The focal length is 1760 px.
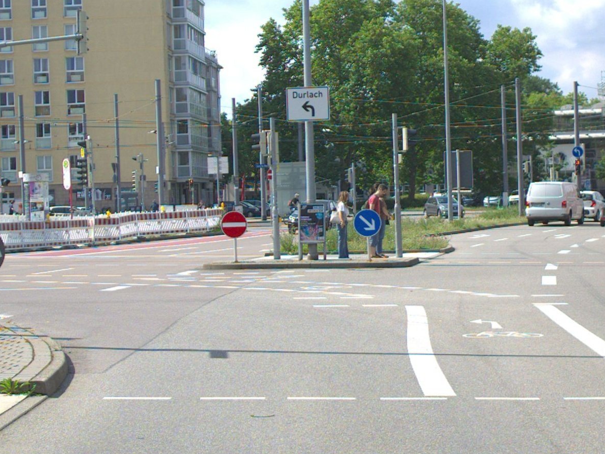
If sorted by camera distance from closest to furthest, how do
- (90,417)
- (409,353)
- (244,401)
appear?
(90,417), (244,401), (409,353)

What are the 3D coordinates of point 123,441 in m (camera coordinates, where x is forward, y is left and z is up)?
(11.36, 1.16, -1.38)

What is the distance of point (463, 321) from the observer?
22085 mm

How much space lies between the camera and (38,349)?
55.1ft

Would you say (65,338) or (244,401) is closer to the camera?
(244,401)

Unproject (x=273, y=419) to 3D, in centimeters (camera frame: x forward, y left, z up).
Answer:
(1254, 21, -136)

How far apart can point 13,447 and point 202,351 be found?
7065 mm

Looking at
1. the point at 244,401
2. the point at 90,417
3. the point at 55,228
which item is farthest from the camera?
the point at 55,228

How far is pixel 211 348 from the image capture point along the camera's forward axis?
1827 cm

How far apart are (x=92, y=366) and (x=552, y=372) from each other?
4.23 metres

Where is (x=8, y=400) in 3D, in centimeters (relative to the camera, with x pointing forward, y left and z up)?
(1342, 224, -132)

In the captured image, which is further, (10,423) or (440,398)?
(440,398)

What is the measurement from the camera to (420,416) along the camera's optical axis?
41.6 ft

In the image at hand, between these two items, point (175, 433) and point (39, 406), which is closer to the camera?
point (175, 433)

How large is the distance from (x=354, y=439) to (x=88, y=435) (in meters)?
1.76

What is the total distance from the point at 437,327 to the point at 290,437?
958 centimetres

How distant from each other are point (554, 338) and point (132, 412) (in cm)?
769

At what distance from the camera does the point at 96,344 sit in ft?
61.7

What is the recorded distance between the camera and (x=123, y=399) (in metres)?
13.6

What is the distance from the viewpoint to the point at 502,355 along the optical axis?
57.9 ft

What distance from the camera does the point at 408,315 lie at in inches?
909

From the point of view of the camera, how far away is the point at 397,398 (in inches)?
544

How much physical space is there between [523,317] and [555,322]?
1.07m
